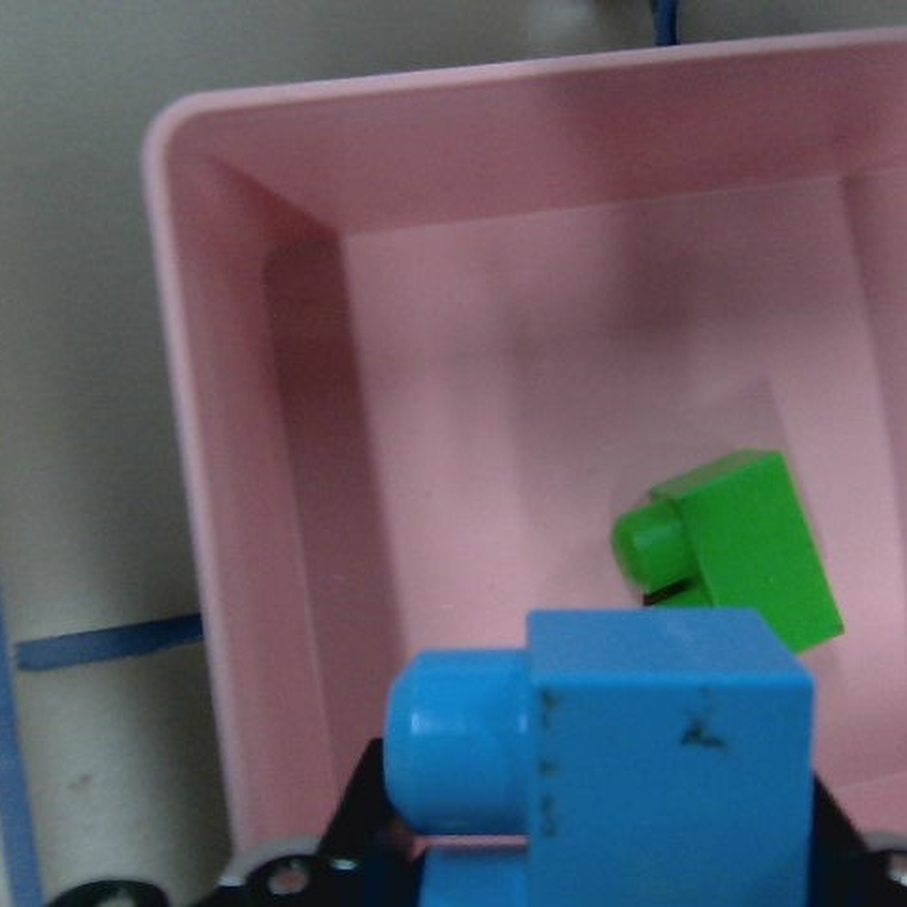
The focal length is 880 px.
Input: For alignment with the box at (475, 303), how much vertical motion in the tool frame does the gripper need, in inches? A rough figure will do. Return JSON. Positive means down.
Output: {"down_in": -4}
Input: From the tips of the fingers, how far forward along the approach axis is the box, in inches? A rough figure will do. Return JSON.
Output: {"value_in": 6}
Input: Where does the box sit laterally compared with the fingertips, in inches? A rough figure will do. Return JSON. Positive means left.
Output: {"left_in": 1}
